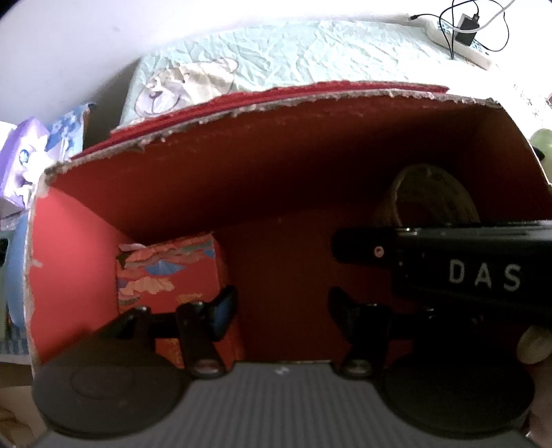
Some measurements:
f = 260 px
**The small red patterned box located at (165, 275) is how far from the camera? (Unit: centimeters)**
~15.7 centimeters.

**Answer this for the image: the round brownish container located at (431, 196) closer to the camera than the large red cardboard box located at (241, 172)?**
No.

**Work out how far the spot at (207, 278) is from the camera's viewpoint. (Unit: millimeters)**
~157 millimeters.

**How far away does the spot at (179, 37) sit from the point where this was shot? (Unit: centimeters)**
~35.1 centimeters.

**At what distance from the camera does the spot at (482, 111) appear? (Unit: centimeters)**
~12.6 centimeters.

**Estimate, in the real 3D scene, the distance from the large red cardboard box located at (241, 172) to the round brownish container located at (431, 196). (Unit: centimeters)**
~17.0 centimeters.

